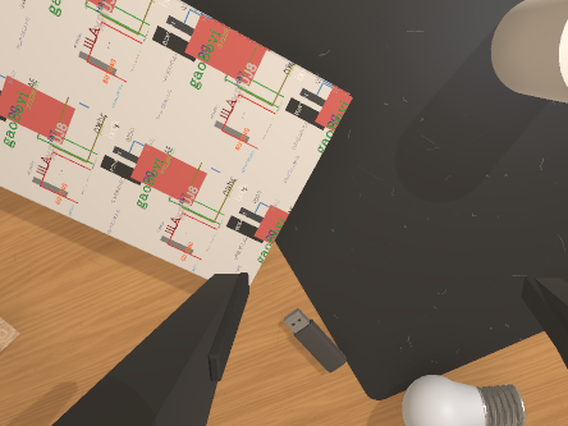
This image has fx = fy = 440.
The distance between the camera and the plug seen at <315, 340> comes out to 293 millimetres.
The camera sees the book seen at <119, 101> at a depth of 232 millimetres.
From the viewpoint of this photo, the bulb seen at <458, 410> is 271 millimetres away.
Measured in 3D, the distance from the plug seen at <315, 340> to the bulb seen at <458, 410> is 98 millimetres.
